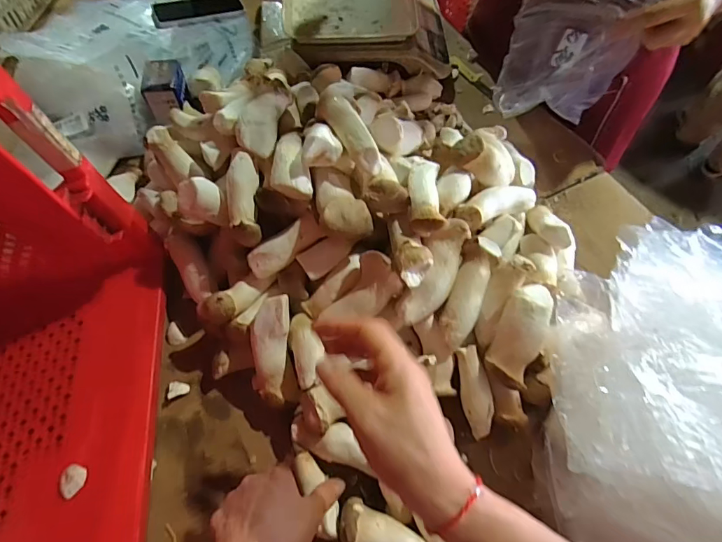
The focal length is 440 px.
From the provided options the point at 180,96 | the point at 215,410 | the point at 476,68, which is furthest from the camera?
the point at 476,68

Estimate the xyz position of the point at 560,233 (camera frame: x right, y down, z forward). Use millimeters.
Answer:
(214, -40, 482)

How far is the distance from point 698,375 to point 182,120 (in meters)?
0.576

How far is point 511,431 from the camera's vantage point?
1.545 ft

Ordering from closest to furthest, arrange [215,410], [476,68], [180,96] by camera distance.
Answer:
[215,410]
[180,96]
[476,68]

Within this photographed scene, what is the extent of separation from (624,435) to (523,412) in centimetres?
14.2

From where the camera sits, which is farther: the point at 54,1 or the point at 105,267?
the point at 54,1

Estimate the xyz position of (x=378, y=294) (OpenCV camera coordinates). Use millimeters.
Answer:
(17, 23, 442)

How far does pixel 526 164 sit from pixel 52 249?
0.583m

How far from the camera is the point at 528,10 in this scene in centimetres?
57.9

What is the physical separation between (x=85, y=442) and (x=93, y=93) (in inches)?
18.84

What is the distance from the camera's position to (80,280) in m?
0.488

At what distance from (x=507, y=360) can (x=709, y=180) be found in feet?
5.961

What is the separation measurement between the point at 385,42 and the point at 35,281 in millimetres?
584

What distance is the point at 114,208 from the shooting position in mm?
455

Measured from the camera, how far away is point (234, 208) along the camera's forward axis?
454 millimetres

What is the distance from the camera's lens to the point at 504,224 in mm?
492

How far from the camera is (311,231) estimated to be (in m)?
0.465

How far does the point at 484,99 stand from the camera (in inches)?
28.73

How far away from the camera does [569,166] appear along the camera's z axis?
25.69 inches

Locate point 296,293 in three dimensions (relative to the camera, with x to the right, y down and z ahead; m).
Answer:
(-0.071, 0.025, 0.478)
